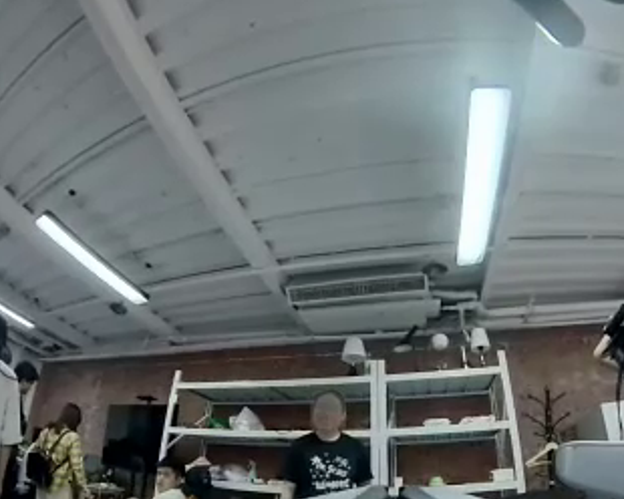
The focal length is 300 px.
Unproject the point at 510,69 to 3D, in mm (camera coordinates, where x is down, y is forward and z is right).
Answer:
(-1098, 1454, 1018)

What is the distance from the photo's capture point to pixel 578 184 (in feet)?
5.895

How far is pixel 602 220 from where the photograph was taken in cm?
192.8

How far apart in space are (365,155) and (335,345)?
6.990ft

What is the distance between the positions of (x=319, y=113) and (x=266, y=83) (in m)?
0.355

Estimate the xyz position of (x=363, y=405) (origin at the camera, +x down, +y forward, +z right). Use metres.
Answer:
(1.520, 2.677, 0.461)

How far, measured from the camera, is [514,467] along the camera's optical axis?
4.459 feet

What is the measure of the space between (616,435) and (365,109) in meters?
2.919

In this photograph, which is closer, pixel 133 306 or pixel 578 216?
pixel 578 216

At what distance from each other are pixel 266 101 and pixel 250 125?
0.661ft

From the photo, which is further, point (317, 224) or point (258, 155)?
point (317, 224)

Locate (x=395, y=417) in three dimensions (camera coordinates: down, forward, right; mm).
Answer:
(1569, 2467, 745)

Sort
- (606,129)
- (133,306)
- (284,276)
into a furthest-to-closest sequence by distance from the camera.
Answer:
(133,306)
(284,276)
(606,129)

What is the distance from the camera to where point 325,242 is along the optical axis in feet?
9.005

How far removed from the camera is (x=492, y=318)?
252.4cm

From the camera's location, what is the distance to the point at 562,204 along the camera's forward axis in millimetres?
1956

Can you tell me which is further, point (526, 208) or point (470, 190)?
point (526, 208)

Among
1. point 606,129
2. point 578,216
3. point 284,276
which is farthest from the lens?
point 284,276

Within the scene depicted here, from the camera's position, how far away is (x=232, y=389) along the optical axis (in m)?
2.786

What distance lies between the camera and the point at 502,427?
5.155 ft

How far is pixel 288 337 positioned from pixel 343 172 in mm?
2079

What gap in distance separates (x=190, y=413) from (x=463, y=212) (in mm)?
3603

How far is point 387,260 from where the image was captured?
276.6 centimetres
